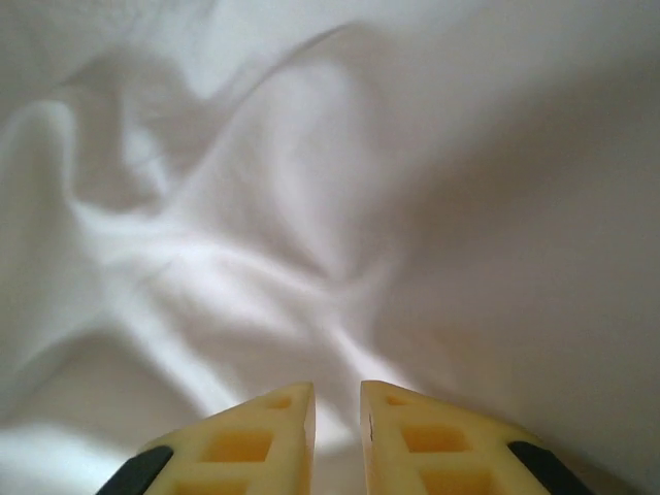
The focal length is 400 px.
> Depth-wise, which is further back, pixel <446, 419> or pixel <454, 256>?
Looks like pixel <454, 256>.
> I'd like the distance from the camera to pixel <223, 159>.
It's about 14.8 centimetres away.
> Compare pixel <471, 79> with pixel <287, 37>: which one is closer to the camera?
Going with pixel <471, 79>.
